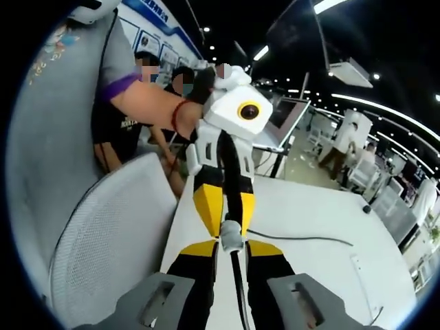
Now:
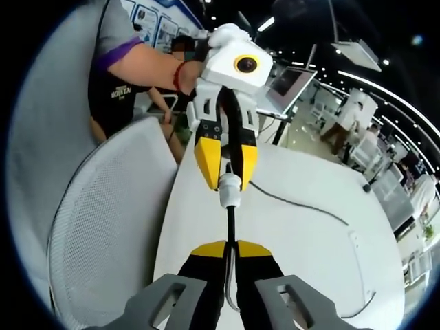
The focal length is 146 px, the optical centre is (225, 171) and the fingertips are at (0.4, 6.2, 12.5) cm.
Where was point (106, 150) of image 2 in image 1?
[108, 185]
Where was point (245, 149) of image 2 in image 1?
[243, 196]
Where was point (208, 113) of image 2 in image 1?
[210, 159]
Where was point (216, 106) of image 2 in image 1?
[216, 152]
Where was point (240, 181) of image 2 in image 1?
[240, 227]
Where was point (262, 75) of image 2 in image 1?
[263, 122]
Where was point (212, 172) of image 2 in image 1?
[214, 220]
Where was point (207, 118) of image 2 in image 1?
[208, 164]
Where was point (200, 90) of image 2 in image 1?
[201, 132]
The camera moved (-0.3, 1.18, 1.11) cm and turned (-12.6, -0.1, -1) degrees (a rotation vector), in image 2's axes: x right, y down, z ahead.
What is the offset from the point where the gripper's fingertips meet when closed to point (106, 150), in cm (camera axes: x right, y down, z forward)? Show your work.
Same point in image 1: (108, 185)
Lens distortion: too large to triangulate
Depth ≈ 18.9 cm
Right of the camera ≈ -20.6 cm
Down from the camera ≈ -3.5 cm
From the fingertips = (right, down, depth) - fingertips = (-20.6, -3.5, 18.9) - (0.4, 6.2, 12.5) = (-21.0, -9.7, 6.4) cm
If I closed now, would that point be between the fingertips? no
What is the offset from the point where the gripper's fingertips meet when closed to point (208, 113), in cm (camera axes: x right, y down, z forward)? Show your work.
Same point in image 1: (210, 159)
Lens distortion: too large to triangulate
Depth ≈ 14.7 cm
Right of the camera ≈ -1.8 cm
Down from the camera ≈ -6.2 cm
From the fingertips = (right, down, depth) - fingertips = (-1.8, -6.2, 14.7) - (0.4, 6.2, 12.5) = (-2.2, -12.4, 2.2) cm
If I closed now, would that point be between the fingertips? no
